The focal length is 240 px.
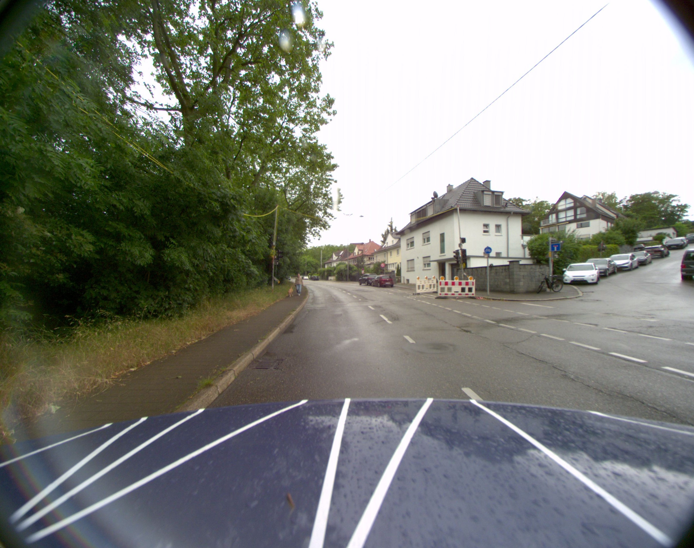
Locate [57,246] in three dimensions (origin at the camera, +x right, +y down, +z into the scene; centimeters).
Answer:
(-445, -47, 373)

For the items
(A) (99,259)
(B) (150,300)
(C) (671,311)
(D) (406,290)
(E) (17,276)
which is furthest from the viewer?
(D) (406,290)

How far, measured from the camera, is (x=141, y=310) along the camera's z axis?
573 centimetres

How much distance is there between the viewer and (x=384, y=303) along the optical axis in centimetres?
1362

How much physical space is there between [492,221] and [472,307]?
17415mm

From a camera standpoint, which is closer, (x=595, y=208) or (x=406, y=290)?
(x=406, y=290)

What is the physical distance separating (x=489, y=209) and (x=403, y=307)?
18.4 metres

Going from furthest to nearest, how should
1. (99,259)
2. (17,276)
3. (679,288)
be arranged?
(679,288) → (99,259) → (17,276)

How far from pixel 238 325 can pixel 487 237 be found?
2494 centimetres

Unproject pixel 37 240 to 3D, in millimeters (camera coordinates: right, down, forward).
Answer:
(-4601, -541, 3608)

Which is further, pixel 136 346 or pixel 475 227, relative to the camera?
pixel 475 227

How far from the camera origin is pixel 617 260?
24946mm

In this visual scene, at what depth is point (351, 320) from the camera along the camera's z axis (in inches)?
355

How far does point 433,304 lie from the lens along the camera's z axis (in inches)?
501

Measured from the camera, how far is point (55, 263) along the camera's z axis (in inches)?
162

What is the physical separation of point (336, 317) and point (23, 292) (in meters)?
7.60

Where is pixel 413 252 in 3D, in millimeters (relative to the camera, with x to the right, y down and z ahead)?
(8628, -3198, 32465)

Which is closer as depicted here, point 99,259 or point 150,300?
point 99,259

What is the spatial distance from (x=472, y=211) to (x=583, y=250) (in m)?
11.9

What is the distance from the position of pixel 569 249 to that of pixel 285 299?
2292 cm

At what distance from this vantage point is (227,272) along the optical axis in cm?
1085

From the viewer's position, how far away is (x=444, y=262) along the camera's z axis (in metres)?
25.4

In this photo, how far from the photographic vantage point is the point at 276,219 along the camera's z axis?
1571 centimetres
